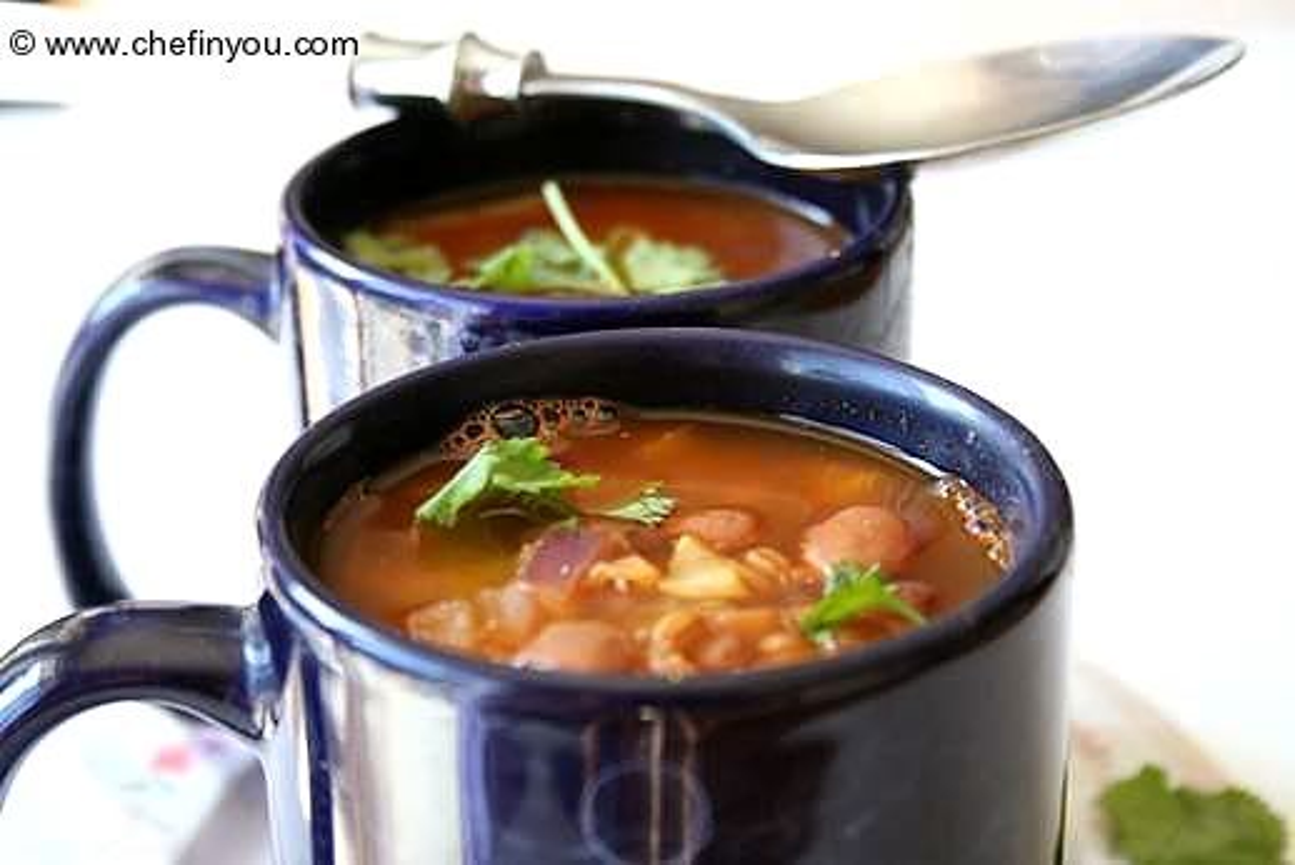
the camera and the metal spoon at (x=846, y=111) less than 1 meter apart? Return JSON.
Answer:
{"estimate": true}
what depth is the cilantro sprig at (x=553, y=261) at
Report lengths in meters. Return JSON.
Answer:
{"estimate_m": 0.505}
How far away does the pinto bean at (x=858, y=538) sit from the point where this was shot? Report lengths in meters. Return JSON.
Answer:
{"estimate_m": 0.384}
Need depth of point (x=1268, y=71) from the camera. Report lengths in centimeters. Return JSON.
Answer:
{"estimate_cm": 66.8}
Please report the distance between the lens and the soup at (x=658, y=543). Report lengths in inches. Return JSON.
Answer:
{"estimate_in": 15.2}
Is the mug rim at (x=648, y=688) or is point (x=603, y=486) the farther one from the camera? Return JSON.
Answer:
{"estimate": "point (x=603, y=486)"}
